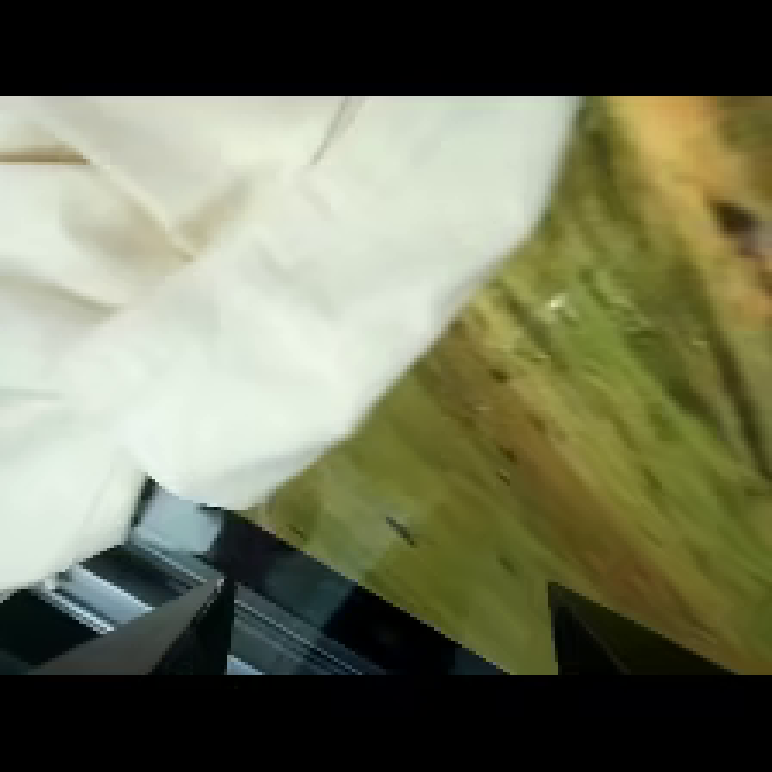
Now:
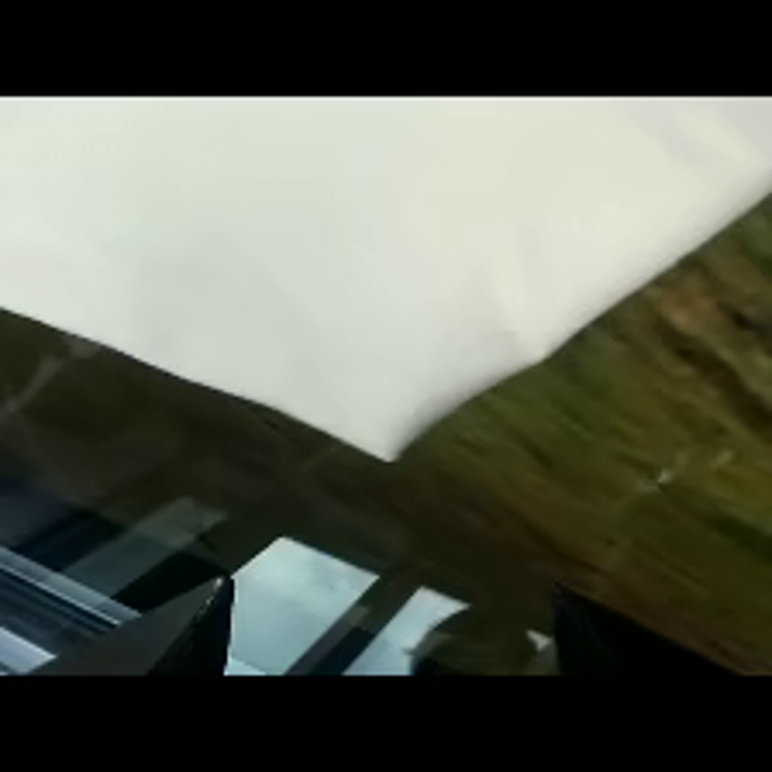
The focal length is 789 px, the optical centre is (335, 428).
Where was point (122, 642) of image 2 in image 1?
on the gripper
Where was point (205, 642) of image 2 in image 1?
on the gripper
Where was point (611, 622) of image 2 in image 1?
on the gripper
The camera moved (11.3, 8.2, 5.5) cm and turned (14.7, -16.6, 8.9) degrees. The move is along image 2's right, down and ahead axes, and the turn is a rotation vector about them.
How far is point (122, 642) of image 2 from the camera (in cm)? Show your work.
In image 1: it moves with the camera, so can't triangulate
Estimated depth ≈ 14.8 cm
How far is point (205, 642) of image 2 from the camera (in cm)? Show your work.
In image 1: it moves with the camera, so can't triangulate
Estimated depth ≈ 17.4 cm
